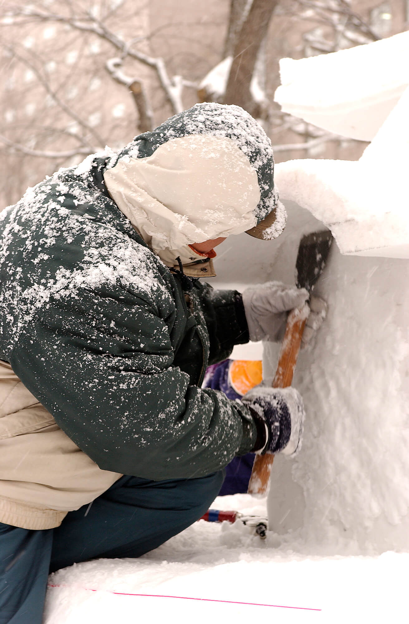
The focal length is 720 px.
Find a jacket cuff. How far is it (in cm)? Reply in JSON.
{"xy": [240, 319], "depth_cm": 144.4}
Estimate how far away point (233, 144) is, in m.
1.02
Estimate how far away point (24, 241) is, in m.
1.00
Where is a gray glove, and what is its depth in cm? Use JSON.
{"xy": [270, 309], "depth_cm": 138.6}
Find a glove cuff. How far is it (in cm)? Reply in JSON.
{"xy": [260, 431], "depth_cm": 119.6}
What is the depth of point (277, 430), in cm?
120.0
